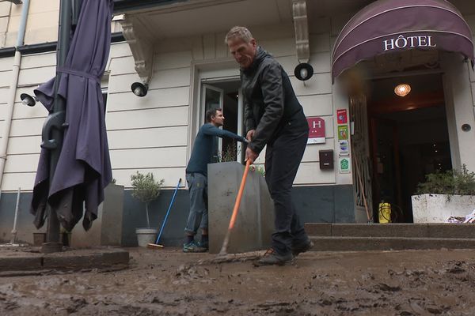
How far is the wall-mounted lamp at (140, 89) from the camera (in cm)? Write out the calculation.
Edge pixels: (130, 89), (148, 89)
Actual span ≈ 32.7 cm
Apparent span = 148 − 130 = 18 px
Focal length ≈ 390 px
Distance = focal length × actual span ÷ apparent span = 390 × 32.7 ÷ 18 = 708.5 cm
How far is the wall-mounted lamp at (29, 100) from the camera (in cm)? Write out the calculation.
Edge pixels: (19, 96), (36, 103)
Actual span ≈ 36.9 cm
Apparent span = √((36 − 19)² + (103 − 96)²) = 18 px
Distance = focal length × actual span ÷ apparent span = 390 × 36.9 ÷ 18 = 799.5 cm
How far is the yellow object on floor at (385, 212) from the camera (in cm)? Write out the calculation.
Edge pixels: (384, 202), (384, 223)
Actual span ≈ 39.6 cm
Apparent span = 223 − 202 = 21 px
Distance = focal length × actual span ÷ apparent span = 390 × 39.6 ÷ 21 = 735.4 cm
